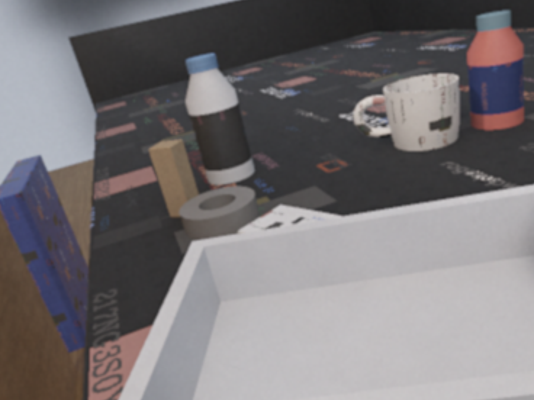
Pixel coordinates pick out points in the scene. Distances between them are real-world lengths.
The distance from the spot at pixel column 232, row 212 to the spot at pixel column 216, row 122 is 13.6 centimeters.
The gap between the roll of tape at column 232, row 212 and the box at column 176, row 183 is 0.8 centimeters.
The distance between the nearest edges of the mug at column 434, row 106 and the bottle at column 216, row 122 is 11.4 centimeters.
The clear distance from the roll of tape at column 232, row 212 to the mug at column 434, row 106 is 14.9 centimeters.
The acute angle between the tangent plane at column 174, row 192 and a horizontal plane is 90 deg.
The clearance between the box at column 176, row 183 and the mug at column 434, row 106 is 17.8 centimeters.
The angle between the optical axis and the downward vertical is 69 deg.
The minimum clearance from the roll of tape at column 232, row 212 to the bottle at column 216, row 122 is 6.5 centimeters.
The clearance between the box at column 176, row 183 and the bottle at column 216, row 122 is 5.6 centimeters.
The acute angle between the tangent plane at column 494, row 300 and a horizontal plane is 0 deg.
